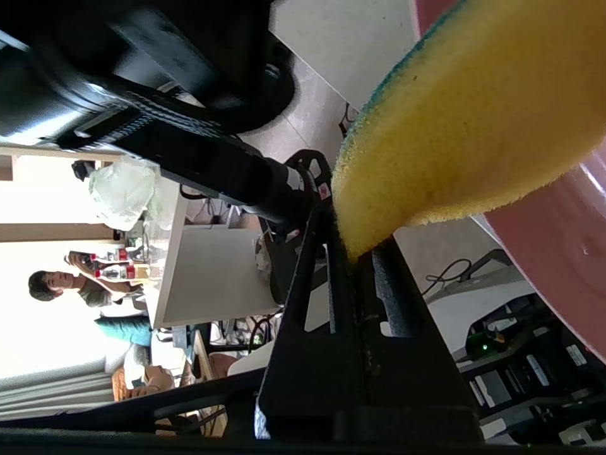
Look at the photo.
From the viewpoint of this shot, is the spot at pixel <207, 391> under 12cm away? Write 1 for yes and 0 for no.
0
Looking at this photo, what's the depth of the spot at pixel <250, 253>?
Approximately 235.6cm.
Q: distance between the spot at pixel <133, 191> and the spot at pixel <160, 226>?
Approximately 16.8cm.
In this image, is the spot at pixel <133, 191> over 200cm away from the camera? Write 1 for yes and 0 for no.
0
